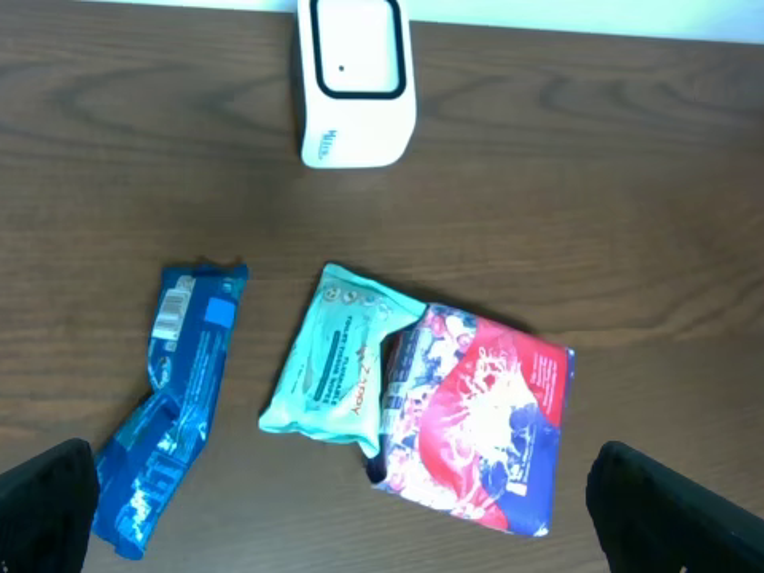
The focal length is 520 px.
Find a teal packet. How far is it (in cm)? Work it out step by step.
Location: (327, 408)
Edge pixels: (318, 438), (383, 286)
Size in pixels = √((383 - 318)² + (438 - 286)²) = 165 px
Physical size ≈ 11.5 cm
Distance = focal length · physical size / size in pixels = 520 · 11.5 / 165 = 36.2 cm
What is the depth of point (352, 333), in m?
0.347
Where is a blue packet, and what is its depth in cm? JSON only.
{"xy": [153, 448], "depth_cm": 30.8}
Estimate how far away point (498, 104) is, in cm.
50.6
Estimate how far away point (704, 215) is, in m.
0.526
